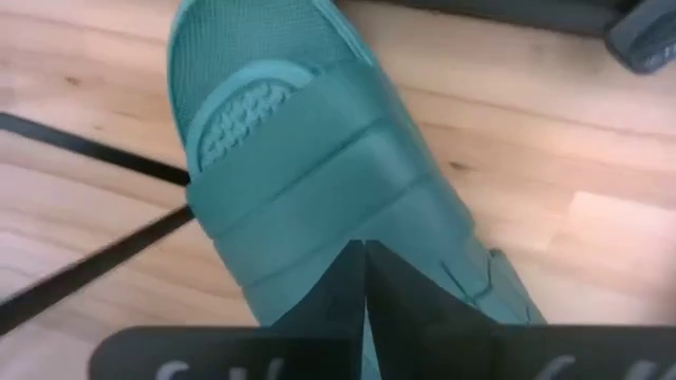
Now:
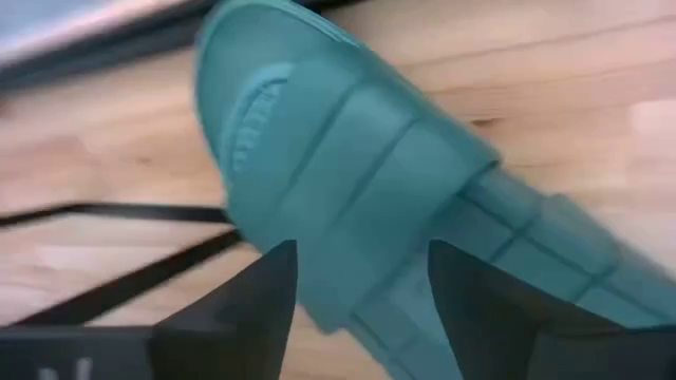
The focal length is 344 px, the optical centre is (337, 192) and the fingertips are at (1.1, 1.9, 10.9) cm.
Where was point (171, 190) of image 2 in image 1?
[102, 125]
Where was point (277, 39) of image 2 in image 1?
[292, 31]
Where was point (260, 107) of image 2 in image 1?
[253, 101]
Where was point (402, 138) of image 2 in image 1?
[405, 195]
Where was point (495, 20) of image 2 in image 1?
[500, 76]
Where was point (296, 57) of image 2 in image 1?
[312, 65]
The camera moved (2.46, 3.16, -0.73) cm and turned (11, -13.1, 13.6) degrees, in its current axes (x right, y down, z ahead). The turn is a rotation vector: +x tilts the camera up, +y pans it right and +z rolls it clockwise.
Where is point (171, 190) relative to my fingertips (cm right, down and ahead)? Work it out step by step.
Match in image 1: (102, 125)
Lens distortion: small
With the camera's turn undone = (102, 125) rotated by (-11, 13.1, -13.6) degrees = (203, 237)
Parallax in y = 237 − 190 = 47 px
Pixels from centre = 237 − 192 = 45 px
Depth = (focal length × move down − pixels from centre × move ahead) ÷ parallax = (344 × 3.16 − 45 × (-0.73)) ÷ 47 = (1087.04 − (-32.85)) ÷ 47 = 1119.89 ÷ 47 = 23.8 cm
Right of the camera = (x − centre x) × depth ÷ focal length = (171 − 337) × 23.8 ÷ 344 = -11.5 cm
Down from the camera = (y − centre y) × depth ÷ focal length = (190 − 192) × 23.8 ÷ 344 = -0.1 cm
From the fingertips = (right, down, depth) − fingertips = (-11.5, -0.1, 23.8) − (1.1, 1.9, 10.9) = (-12.6, -2.0, 12.9) cm
Would the fingertips close on that exact spot? no
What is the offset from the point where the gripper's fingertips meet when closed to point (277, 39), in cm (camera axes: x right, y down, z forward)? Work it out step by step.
Match in image 1: (292, 31)
Lens distortion: small
With the camera's turn undone = (292, 31) rotated by (-11, 13.1, -13.6) degrees = (344, 112)
Parallax in y = 112 − 39 = 73 px
Pixels from centre = 112 − 192 = -80 px
Depth = (focal length × move down − pixels from centre × move ahead) ÷ parallax = (344 × 3.16 − (-80) × (-0.73)) ÷ 73 = (1087.04 − 58.4) ÷ 73 = 1028.64 ÷ 73 = 14.1 cm
Right of the camera = (x − centre x) × depth ÷ focal length = (277 − 337) × 14.1 ÷ 344 = -2.5 cm
Down from the camera = (y − centre y) × depth ÷ focal length = (39 − 192) × 14.1 ÷ 344 = -6.3 cm
From the fingertips = (right, down, depth) − fingertips = (-2.5, -6.3, 14.1) − (1.1, 1.9, 10.9) = (-3.6, -8.2, 3.2) cm
Would the fingertips close on that exact spot? no
